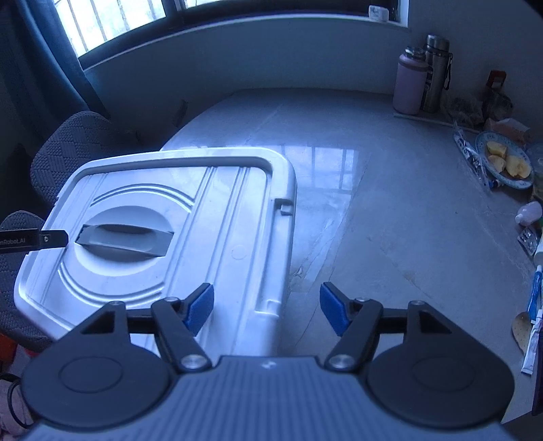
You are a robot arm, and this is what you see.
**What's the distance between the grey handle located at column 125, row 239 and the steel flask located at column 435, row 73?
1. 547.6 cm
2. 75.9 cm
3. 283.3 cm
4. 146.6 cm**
2

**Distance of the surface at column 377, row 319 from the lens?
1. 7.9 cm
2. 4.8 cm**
1

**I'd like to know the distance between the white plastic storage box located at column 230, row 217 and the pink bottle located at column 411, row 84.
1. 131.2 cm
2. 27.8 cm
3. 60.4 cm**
3

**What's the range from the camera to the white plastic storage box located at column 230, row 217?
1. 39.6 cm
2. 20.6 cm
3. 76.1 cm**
2

